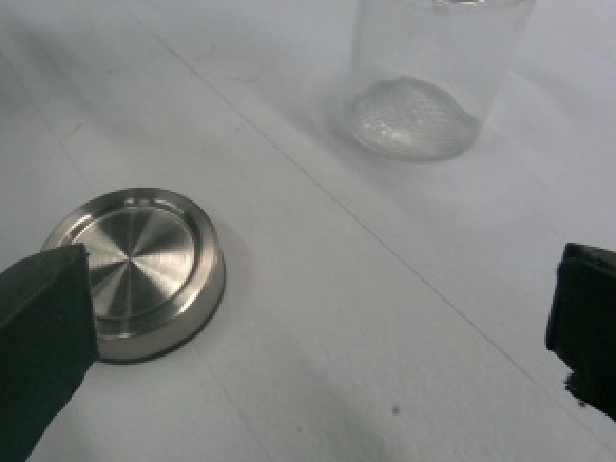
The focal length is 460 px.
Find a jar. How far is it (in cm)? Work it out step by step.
Location: (427, 64)
Edges: (352, 57), (503, 73)
Size in the image = √((503 - 352)² + (73 - 57)²) = 152 px
True size ≈ 7.2 cm
Depth = focal length × true size / size in the image = 460 × 7.2 / 152 = 21.8 cm
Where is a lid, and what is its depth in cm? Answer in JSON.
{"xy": [136, 268], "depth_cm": 17.6}
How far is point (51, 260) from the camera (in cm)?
7.7
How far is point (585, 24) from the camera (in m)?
0.316
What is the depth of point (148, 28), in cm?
31.7
